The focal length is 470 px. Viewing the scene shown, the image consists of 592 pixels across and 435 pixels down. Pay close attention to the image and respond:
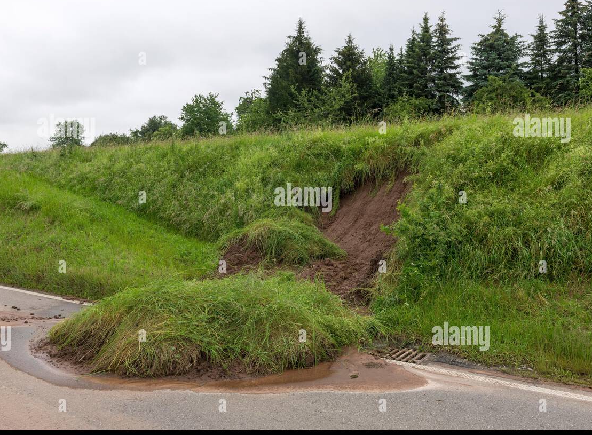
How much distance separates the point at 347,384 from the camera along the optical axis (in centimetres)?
573

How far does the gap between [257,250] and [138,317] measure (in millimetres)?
5675

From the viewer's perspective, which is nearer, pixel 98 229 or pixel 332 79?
pixel 98 229

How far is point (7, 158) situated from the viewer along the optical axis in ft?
84.2

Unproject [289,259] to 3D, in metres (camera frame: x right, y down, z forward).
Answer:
(-0.16, 1.00, 11.35)

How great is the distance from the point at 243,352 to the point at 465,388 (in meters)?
2.83

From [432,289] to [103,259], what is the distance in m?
8.99

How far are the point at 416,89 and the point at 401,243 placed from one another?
30514mm

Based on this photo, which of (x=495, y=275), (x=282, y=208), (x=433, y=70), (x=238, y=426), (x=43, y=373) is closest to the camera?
(x=238, y=426)

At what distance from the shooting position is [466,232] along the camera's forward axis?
844cm

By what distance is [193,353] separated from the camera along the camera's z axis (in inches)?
242

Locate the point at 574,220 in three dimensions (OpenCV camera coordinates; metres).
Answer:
(4.76, 0.05, 8.01)

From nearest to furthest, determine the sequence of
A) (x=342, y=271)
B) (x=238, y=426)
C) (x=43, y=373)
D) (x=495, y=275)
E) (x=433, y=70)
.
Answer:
(x=238, y=426) → (x=43, y=373) → (x=495, y=275) → (x=342, y=271) → (x=433, y=70)

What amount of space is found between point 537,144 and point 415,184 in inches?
103

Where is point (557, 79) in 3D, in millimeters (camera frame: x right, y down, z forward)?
(18536, -9757, 33292)

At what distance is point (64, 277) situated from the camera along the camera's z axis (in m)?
12.0

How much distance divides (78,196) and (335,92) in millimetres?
20919

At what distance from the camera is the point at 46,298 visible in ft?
36.3

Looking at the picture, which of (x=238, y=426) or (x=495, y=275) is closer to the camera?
(x=238, y=426)

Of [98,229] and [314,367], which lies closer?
[314,367]

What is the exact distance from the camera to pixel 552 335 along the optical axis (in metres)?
6.32

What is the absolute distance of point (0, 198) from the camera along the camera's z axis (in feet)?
58.4

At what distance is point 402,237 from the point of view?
30.0 feet
